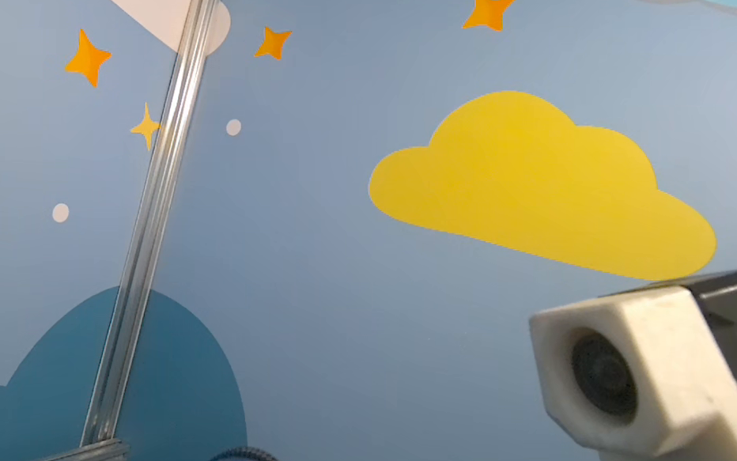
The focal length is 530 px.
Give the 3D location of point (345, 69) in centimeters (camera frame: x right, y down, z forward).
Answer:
(-3.3, -18.7, 65.9)

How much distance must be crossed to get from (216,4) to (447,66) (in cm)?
34.2

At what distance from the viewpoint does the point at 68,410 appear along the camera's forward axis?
661mm

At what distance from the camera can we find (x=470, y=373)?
0.595 metres

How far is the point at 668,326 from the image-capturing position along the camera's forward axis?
0.133 m

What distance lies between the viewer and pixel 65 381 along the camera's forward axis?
648mm

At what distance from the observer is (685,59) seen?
0.566m

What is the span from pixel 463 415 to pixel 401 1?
1.447 ft

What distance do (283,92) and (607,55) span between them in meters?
0.361

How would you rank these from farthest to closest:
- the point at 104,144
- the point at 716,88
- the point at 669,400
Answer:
the point at 104,144, the point at 716,88, the point at 669,400

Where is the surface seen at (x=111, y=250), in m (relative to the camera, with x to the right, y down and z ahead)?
(-0.348, 0.027, 0.668)

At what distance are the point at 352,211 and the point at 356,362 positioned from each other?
0.161 m

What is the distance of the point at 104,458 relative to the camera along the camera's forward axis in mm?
681

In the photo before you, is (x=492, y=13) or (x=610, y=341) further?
(x=492, y=13)

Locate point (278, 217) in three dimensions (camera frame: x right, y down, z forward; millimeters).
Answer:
(-118, -14, 666)

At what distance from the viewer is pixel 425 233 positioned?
61.6 centimetres

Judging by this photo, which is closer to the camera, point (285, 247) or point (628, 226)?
point (628, 226)

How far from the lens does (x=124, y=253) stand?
2.266 ft

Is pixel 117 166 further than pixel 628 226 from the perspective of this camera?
Yes

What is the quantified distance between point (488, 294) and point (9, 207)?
20.68 inches

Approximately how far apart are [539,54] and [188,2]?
458mm

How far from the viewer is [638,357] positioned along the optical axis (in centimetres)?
13.2

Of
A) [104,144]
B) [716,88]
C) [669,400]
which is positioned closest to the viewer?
[669,400]
